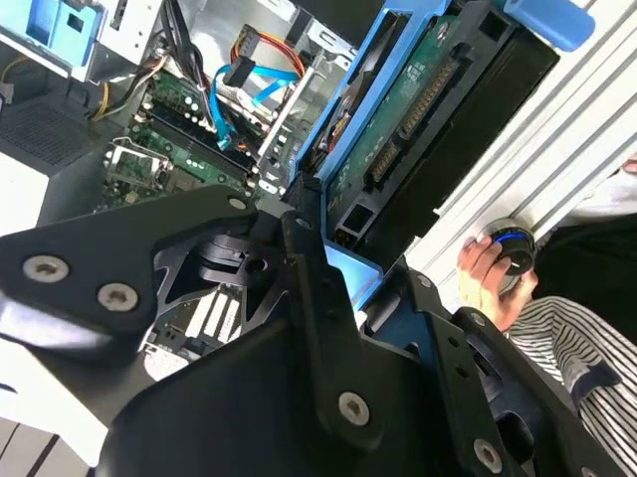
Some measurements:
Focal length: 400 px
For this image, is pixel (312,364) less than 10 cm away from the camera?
yes
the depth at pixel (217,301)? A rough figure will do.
58 cm
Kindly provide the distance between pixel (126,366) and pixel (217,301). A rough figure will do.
53 cm
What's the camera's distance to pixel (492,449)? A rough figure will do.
7 cm
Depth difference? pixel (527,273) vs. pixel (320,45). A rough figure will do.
24 cm
